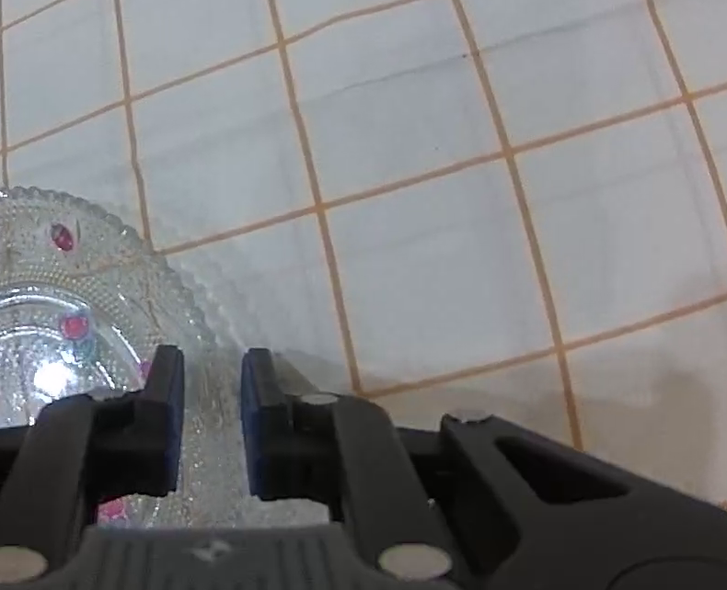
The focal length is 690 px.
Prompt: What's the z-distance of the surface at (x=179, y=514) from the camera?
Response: It's roughly 15.9 centimetres from the lens.

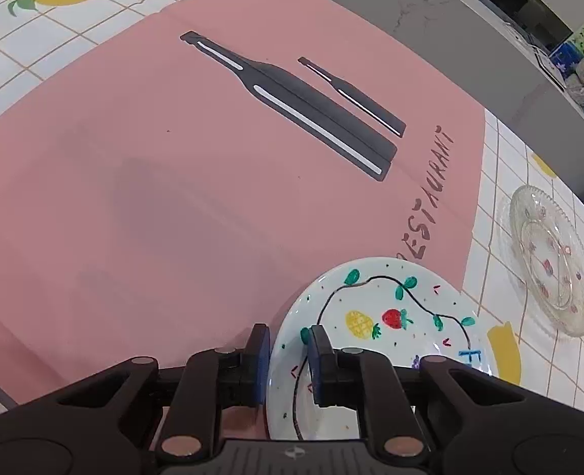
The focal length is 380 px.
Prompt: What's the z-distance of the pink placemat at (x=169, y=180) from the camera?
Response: It's roughly 18.8 centimetres from the lens.

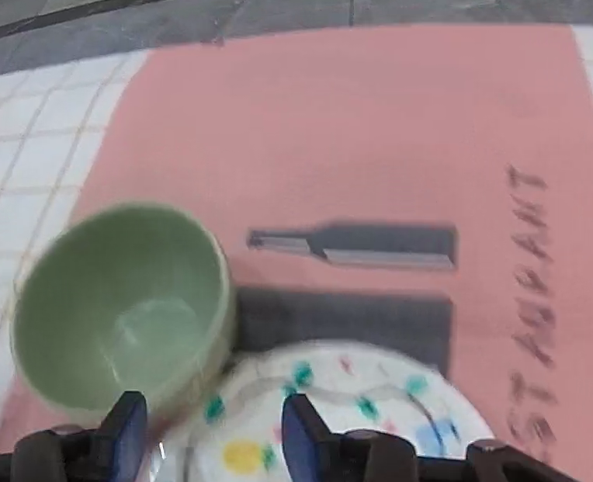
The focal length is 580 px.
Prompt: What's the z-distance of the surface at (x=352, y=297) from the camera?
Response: It's roughly 25.8 centimetres from the lens.

